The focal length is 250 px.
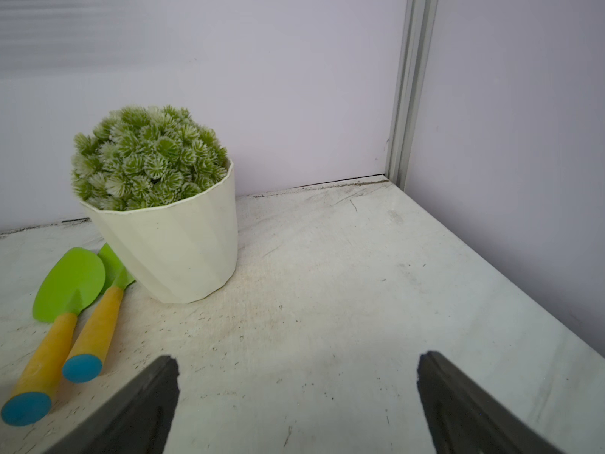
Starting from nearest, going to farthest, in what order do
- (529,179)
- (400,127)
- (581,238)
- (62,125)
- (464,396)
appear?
(464,396) → (581,238) → (529,179) → (62,125) → (400,127)

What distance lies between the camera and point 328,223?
398mm

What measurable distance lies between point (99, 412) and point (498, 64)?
43.3 cm

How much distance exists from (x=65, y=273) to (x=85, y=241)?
84 millimetres

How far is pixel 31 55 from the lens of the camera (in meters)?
0.307

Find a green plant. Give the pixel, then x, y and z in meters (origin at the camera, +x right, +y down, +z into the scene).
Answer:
[149,157], at (-0.128, -0.054, 0.208)

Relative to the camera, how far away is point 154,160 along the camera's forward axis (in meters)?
0.208

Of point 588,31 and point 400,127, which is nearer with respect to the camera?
point 588,31

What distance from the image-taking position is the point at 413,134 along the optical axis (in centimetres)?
46.5

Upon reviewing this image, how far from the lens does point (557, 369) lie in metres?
0.220

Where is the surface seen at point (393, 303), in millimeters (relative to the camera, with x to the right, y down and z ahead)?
(96, 76, 275)

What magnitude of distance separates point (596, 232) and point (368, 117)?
322 mm

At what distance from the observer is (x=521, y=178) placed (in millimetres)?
302

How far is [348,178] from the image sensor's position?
50.8cm

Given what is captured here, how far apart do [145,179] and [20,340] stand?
20.9cm

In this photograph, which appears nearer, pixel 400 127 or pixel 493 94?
pixel 493 94

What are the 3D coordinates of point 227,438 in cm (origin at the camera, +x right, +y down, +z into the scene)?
(-5.4, 14.1, 18.3)

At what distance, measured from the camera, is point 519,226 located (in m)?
0.314
